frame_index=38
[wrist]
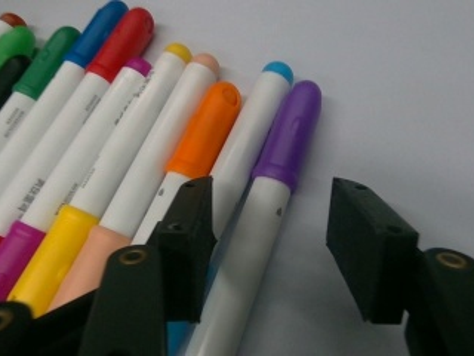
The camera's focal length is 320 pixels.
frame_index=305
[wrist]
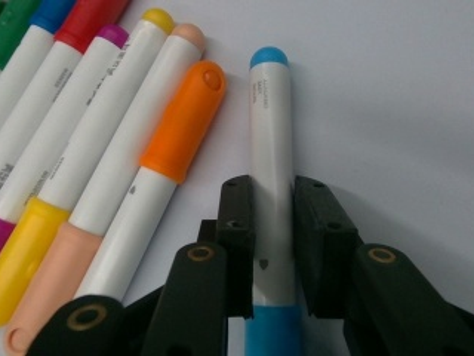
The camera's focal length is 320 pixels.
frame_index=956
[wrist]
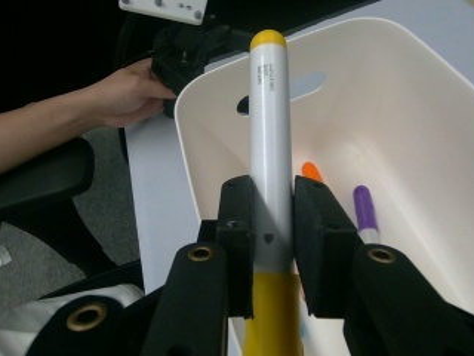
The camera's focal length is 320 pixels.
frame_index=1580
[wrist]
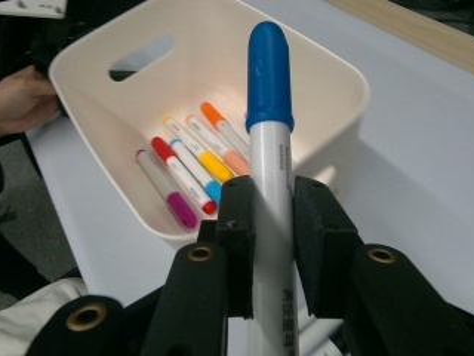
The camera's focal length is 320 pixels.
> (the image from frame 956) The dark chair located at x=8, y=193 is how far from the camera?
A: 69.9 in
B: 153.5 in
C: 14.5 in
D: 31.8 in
C: 14.5 in
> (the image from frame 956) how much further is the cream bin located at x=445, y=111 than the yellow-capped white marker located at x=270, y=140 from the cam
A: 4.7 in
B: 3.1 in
A: 4.7 in
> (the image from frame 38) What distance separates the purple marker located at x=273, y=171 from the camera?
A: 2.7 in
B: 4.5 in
B: 4.5 in
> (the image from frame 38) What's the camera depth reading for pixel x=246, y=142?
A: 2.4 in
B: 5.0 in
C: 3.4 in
B: 5.0 in
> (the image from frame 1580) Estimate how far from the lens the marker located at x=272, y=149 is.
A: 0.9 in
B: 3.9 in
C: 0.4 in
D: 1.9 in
B: 3.9 in
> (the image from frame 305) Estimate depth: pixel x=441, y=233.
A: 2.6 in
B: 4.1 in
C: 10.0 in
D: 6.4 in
B: 4.1 in
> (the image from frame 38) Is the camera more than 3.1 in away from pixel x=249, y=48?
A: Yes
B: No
A: Yes
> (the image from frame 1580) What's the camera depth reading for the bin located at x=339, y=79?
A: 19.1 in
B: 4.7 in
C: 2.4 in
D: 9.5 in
D: 9.5 in
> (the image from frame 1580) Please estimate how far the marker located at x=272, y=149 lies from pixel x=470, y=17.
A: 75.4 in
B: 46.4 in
A: 75.4 in
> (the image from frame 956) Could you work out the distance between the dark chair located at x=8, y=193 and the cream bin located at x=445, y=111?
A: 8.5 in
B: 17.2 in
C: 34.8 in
B: 17.2 in
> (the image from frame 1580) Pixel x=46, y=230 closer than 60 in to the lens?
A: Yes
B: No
A: Yes
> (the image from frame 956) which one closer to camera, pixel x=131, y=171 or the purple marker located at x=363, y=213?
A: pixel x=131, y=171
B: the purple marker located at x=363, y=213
B: the purple marker located at x=363, y=213
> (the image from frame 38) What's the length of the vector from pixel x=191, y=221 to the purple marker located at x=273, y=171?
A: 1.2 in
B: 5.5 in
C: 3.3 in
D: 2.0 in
D: 2.0 in
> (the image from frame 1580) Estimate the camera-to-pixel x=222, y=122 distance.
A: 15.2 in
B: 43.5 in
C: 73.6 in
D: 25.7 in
A: 15.2 in
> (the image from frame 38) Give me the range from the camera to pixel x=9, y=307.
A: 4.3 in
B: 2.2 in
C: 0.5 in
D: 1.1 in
B: 2.2 in
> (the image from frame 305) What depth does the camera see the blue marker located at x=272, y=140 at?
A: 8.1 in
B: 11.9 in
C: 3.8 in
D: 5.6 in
C: 3.8 in
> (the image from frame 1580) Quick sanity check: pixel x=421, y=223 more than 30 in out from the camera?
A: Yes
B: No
B: No
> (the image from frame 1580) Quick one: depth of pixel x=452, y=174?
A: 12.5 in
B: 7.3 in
A: 12.5 in
